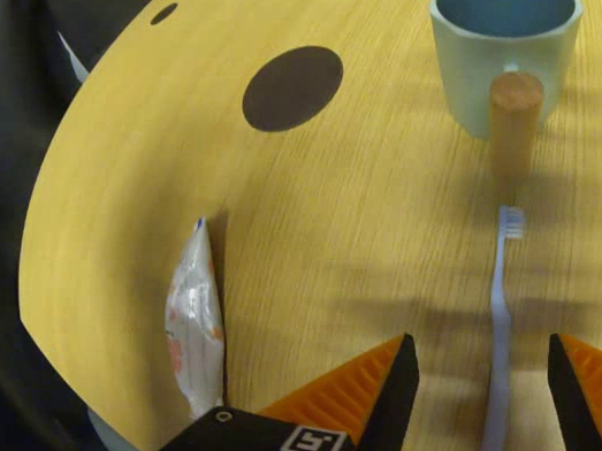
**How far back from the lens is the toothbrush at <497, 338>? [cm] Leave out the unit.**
15.8

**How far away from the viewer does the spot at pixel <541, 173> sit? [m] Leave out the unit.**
0.169

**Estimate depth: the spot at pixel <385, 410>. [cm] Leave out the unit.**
10.5

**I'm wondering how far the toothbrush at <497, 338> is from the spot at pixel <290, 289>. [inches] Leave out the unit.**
4.7

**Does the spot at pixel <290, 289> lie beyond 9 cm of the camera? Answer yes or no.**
Yes.

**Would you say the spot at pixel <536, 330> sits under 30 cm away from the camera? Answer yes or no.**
Yes.

